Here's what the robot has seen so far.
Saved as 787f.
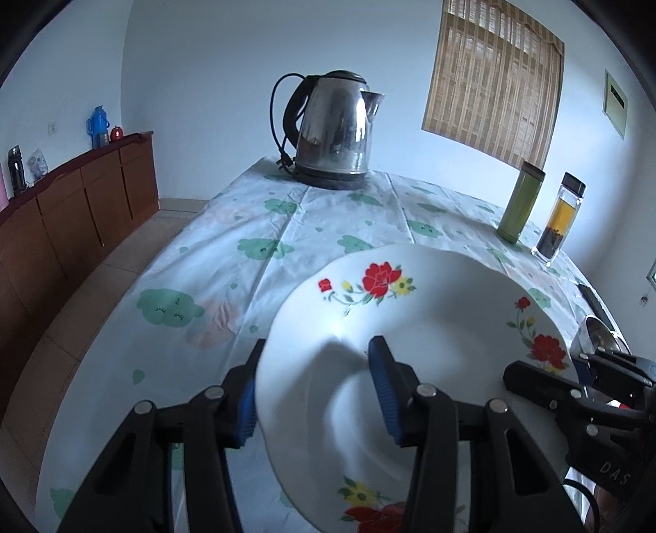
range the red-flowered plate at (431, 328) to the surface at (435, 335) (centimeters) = 0.5
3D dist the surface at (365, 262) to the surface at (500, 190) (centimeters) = 211.5
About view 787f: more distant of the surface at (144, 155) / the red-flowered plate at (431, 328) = surface at (144, 155)
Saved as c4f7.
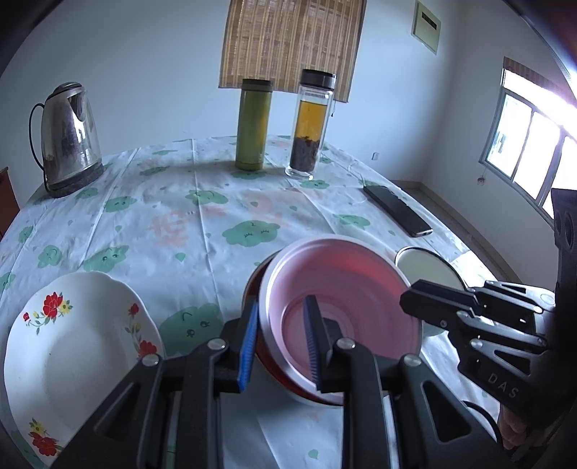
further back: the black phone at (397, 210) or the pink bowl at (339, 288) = black phone
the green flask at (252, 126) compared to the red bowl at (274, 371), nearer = red bowl
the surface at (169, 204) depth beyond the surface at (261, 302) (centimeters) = 18.1
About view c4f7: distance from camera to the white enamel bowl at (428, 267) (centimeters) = 22.6
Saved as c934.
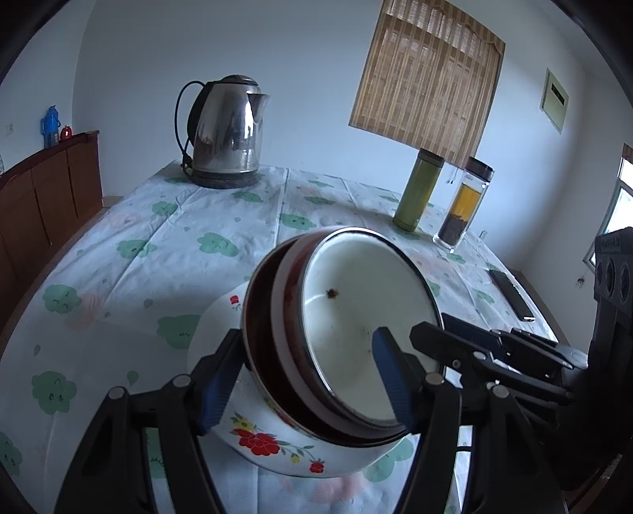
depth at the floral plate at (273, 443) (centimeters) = 11.9
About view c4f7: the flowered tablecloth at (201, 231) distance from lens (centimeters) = 26.2
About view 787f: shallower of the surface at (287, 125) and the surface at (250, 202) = surface at (250, 202)
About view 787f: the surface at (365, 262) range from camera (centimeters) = 14.8
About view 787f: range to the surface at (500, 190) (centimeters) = 154.2
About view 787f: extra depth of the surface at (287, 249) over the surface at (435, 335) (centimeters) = 14.8
